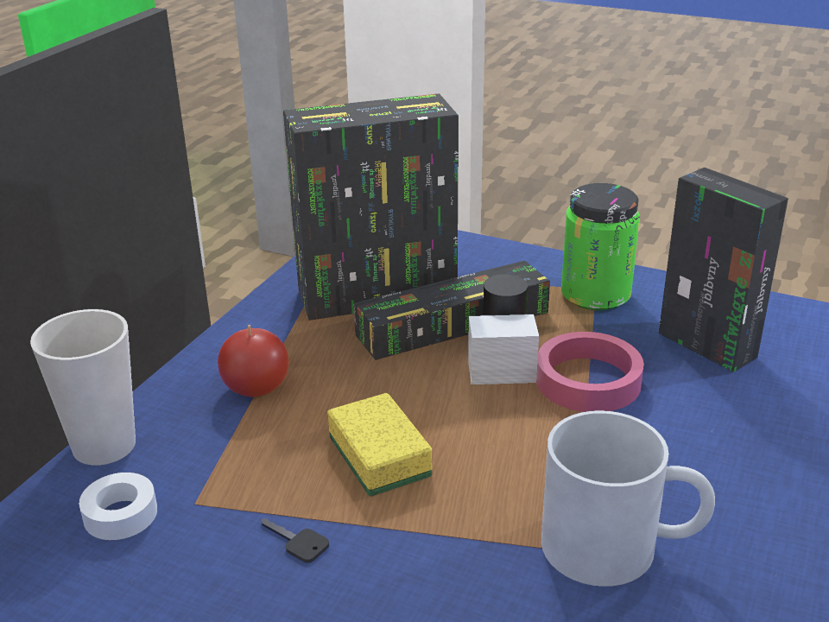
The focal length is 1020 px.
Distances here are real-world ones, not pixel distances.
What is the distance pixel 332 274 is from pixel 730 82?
3.63 m

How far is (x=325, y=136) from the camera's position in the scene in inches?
37.35

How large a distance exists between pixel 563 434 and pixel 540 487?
0.297 feet

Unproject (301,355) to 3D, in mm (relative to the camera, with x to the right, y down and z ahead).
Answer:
(-110, 43, 990)

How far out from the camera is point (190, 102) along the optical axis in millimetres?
4136

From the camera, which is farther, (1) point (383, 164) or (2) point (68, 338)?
(1) point (383, 164)

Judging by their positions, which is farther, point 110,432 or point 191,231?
point 191,231

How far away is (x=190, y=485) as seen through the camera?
32.70 inches

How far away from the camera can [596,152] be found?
142.61 inches

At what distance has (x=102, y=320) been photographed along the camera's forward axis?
0.85m

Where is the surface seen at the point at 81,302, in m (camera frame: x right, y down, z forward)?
(-0.404, -0.010, 1.233)

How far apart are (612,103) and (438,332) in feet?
10.70

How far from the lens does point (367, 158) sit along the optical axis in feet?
3.18

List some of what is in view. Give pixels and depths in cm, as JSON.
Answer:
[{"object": "sponge", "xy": [380, 444], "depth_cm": 82.3}]

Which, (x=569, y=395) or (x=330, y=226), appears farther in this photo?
(x=330, y=226)

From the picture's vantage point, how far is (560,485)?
2.314 feet

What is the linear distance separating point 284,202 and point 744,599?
2.32 metres

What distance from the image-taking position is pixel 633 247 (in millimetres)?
1025
